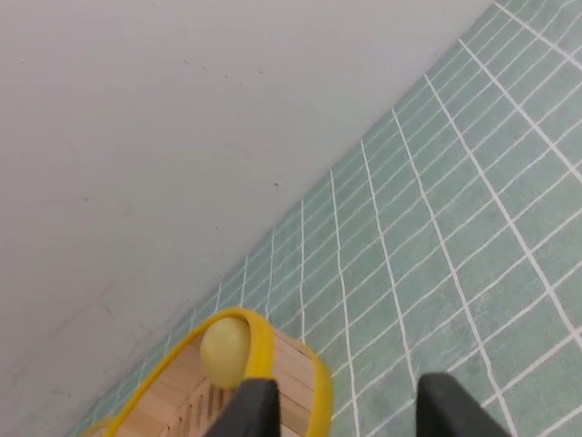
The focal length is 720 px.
Which would the camera see as farther away: point x=431, y=346 or point x=395, y=131? point x=395, y=131
Work out how far point x=42, y=304 is from the camera's viewpoint. 880 millimetres
Say how much deeper point x=564, y=242 sits than point x=540, y=427. 71 millimetres
Point x=145, y=254 vs point x=322, y=396: how much deeper into the scene is the first? 370 millimetres
